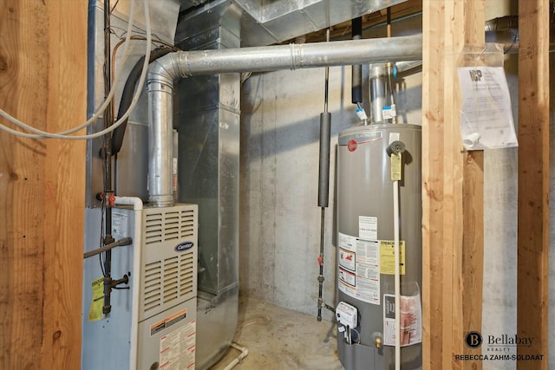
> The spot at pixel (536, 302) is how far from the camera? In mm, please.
Maybe 1071 mm.
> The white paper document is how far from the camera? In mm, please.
Maybe 922 mm.
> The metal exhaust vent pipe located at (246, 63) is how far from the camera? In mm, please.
Maybe 1490 mm.
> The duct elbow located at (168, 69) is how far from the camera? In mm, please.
Maybe 1459 mm.
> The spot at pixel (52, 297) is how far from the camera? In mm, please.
Maybe 786 mm.
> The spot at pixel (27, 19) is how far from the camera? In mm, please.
Maybe 760 mm.
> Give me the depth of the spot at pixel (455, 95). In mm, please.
Roughly 940 mm from the viewpoint.
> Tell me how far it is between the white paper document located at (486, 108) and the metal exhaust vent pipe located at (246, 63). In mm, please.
roughly 1092 mm
